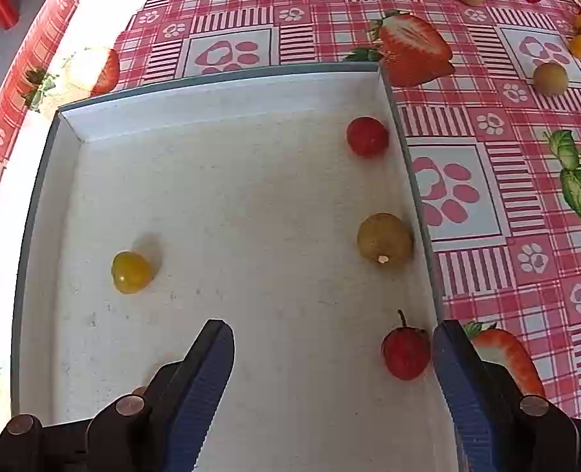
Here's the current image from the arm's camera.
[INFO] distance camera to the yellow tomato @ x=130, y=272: 7.5 inches.
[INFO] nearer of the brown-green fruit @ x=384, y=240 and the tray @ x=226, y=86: The brown-green fruit.
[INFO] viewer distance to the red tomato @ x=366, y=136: 8.4 inches.
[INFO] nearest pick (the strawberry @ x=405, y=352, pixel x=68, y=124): The strawberry @ x=405, y=352.
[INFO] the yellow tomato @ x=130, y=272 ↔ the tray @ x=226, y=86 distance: 4.7 inches.
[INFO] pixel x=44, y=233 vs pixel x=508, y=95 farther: Pixel x=508, y=95.
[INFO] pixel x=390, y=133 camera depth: 8.3 inches.
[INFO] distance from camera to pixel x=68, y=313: 8.0 inches.
